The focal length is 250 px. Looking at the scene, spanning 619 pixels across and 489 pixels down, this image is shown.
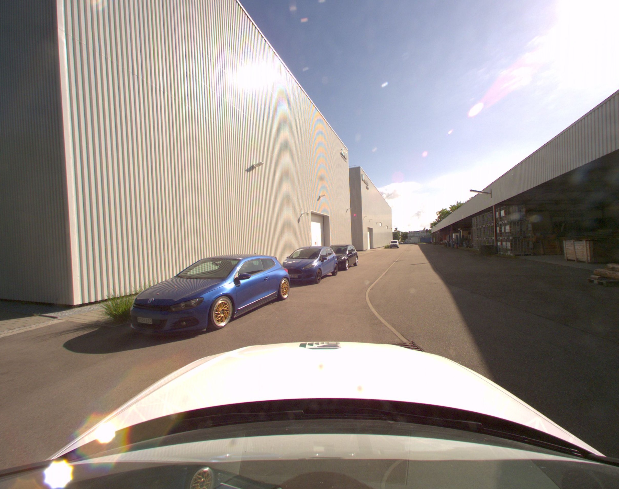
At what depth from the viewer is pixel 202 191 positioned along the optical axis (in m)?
10.8

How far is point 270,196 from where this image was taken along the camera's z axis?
15713 mm

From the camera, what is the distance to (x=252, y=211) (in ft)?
45.8

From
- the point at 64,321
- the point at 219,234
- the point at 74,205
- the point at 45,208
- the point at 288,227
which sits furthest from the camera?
the point at 288,227

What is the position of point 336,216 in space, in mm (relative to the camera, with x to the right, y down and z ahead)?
(3126, -3229, 28624)

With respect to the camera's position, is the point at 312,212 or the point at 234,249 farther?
the point at 312,212

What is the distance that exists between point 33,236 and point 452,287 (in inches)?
487

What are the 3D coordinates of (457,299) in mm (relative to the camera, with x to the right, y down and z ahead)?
(3596, 1325, 5920)

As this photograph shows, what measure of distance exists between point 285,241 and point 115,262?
419 inches

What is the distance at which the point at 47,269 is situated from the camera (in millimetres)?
7142

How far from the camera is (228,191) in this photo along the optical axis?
12.2 m

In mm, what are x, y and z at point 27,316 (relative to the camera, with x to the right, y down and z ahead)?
(-6960, 1769, 6290)

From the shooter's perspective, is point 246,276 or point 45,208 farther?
point 45,208

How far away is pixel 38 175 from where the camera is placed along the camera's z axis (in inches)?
286

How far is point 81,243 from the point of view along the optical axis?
22.5 feet

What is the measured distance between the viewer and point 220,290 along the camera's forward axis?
4876 mm

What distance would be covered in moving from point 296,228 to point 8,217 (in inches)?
543

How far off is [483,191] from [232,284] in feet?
72.8

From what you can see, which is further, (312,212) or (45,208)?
(312,212)

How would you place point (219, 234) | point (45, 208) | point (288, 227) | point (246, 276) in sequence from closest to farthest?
1. point (246, 276)
2. point (45, 208)
3. point (219, 234)
4. point (288, 227)

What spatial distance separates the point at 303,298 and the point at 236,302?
2.37 m

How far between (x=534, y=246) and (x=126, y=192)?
2214 centimetres

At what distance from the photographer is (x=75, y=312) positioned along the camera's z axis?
641 centimetres
